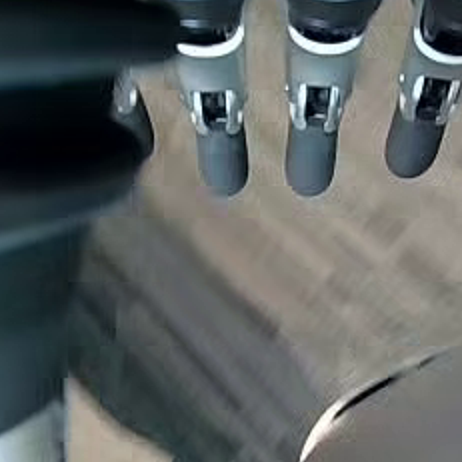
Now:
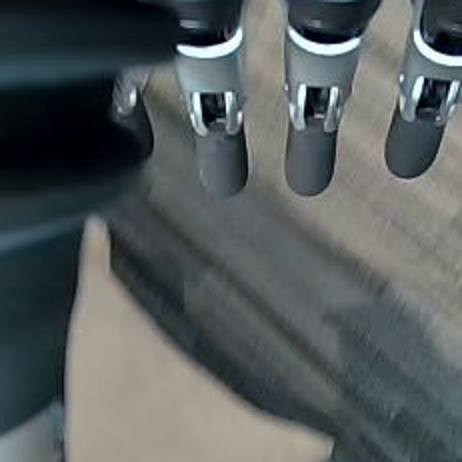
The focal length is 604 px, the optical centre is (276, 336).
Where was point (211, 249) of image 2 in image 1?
[141, 288]
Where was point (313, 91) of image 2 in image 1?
on the gripper
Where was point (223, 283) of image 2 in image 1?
[149, 318]
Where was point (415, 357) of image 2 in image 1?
[295, 394]
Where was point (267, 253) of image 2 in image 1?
[184, 295]
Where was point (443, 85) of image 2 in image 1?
on the gripper
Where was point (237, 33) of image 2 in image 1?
on the gripper
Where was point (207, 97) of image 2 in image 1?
on the gripper
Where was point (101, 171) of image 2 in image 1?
on the gripper
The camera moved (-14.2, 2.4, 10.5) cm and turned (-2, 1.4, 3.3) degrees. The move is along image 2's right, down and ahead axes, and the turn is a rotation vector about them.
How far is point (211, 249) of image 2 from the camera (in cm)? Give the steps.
Same point in image 1: (141, 288)
Lens distortion: small
Without the rotation = (141, 288) rotated by (2, -1.4, -3.3) degrees = (122, 275)
Parallax in x = 122 - 211 = -89 px
Pixels from centre = 122 - 276 = -154 px
Depth = (focal length * move right - pixels from centre * move ahead) / parallax = (604 * (-14.2) - (-154) * 10.5) / (-89) = (-8576.8 - (-1617)) / (-89) = -6959.8 / (-89) = 78.2 cm
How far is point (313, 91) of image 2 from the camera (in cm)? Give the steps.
Same point in image 1: it moves with the camera, so can't triangulate
Depth: about 16.5 cm
